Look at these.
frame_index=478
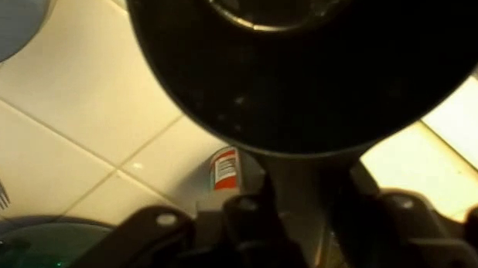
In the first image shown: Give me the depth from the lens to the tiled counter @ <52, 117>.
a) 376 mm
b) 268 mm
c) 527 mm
a
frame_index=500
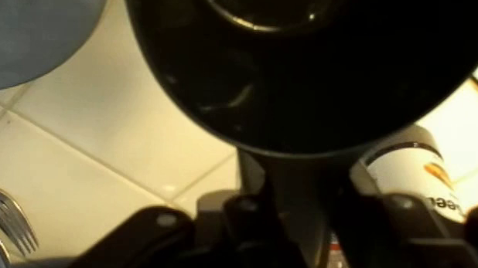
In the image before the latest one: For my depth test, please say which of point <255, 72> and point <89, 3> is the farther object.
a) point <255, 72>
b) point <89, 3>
b
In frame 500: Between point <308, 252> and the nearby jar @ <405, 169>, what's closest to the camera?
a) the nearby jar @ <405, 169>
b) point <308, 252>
b
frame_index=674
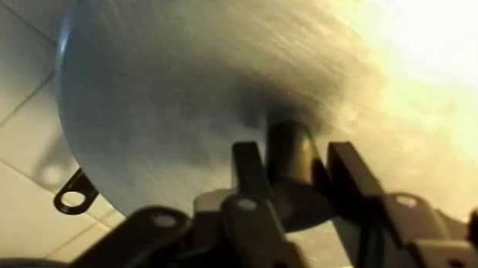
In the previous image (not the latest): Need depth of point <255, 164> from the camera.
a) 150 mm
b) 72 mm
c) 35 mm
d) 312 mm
a
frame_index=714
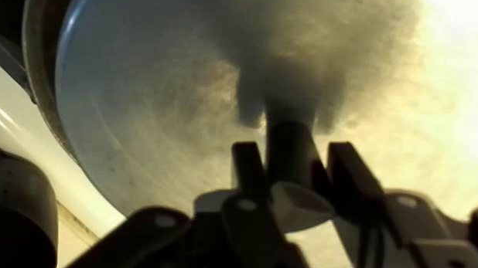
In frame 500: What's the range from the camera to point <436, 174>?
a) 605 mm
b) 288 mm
b
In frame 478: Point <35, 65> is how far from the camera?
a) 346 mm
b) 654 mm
a
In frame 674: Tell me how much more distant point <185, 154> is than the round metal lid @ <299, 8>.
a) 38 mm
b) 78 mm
a
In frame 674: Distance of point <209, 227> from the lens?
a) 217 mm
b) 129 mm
b
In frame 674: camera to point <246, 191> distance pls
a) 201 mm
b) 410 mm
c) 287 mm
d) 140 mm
d
